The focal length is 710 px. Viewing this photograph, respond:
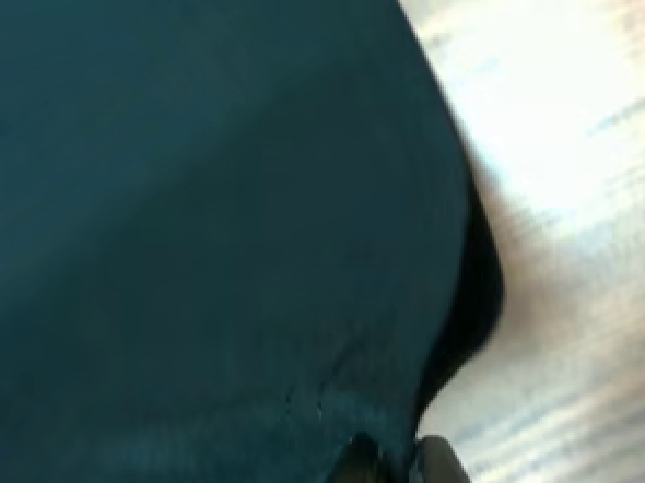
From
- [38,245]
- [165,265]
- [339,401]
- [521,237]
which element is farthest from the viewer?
[38,245]

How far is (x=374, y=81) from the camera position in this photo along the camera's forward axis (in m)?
0.296

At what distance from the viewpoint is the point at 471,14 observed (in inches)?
11.13

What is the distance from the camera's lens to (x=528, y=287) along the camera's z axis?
0.904 ft

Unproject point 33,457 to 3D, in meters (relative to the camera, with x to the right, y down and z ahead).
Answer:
(-0.132, 0.100, 0.346)

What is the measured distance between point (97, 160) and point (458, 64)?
0.170m

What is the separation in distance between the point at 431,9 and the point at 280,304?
0.457 feet

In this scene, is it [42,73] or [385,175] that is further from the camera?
[42,73]

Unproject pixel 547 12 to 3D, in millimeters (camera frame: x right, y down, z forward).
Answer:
(90, -92, 272)

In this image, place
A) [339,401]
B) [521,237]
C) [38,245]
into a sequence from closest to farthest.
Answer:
[521,237] → [339,401] → [38,245]

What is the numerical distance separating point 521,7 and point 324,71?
0.086 meters

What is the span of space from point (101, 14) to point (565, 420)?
0.271 metres

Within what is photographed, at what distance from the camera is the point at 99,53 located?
1.104ft

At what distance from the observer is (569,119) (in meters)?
0.269

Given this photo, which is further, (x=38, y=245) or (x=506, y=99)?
(x=38, y=245)

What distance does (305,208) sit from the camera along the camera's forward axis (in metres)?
0.304

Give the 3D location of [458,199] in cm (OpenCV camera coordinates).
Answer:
(5.6, -1.7, 28.5)

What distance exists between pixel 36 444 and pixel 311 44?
223 millimetres

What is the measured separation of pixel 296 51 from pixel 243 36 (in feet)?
0.084

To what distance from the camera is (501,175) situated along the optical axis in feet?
0.915

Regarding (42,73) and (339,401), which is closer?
(339,401)

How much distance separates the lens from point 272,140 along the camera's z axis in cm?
30.8

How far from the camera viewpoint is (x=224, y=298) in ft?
1.034
